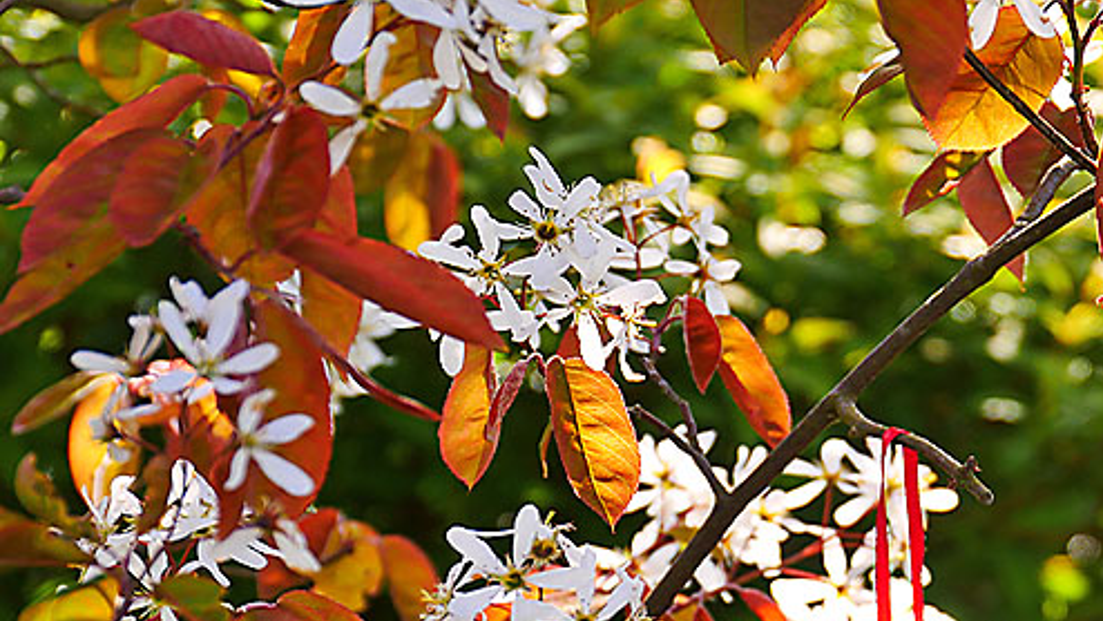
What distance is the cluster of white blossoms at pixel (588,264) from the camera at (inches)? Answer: 24.4
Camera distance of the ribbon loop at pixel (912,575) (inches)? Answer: 25.5
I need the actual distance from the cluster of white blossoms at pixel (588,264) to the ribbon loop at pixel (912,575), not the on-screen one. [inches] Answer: 4.2
